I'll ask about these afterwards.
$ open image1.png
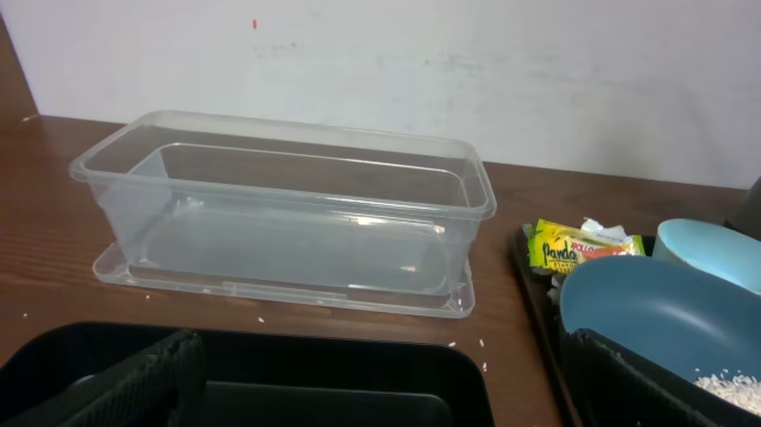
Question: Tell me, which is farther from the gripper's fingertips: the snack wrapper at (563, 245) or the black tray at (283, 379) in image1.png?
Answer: the snack wrapper

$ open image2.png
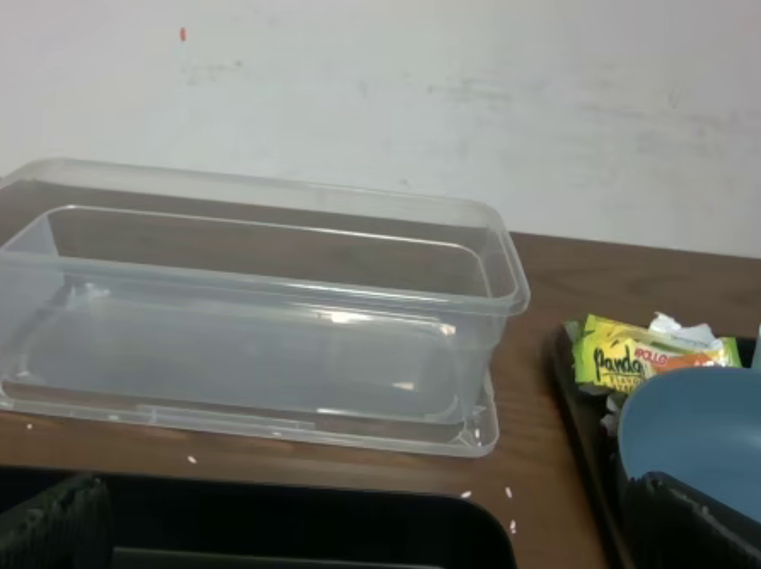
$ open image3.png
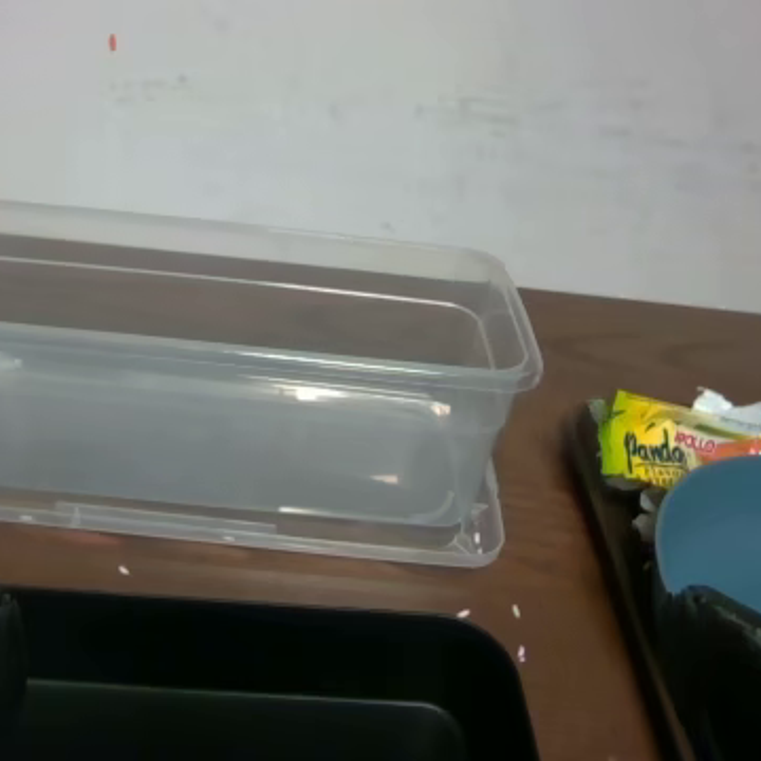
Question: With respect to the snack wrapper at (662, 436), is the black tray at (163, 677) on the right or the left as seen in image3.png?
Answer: left

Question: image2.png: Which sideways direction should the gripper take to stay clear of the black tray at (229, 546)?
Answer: right

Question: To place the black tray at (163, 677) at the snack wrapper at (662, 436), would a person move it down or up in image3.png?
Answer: up

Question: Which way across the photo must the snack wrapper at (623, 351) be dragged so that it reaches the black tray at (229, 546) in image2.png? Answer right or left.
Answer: left

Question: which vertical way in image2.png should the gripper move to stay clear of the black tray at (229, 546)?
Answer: up

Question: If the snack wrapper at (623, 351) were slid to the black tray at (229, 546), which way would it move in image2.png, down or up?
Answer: down

